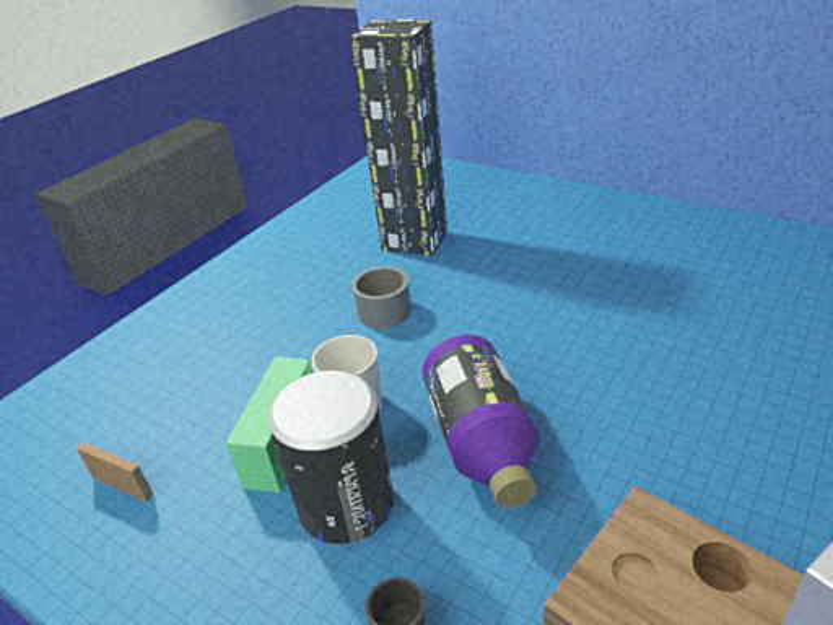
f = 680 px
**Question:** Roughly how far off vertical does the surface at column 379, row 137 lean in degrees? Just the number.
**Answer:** 0

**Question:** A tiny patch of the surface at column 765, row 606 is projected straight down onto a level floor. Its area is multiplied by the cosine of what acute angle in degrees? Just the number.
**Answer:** 0

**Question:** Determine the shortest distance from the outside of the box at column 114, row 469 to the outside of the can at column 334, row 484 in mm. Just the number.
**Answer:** 124

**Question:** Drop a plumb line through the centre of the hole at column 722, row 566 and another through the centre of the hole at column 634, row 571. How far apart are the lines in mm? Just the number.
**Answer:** 53

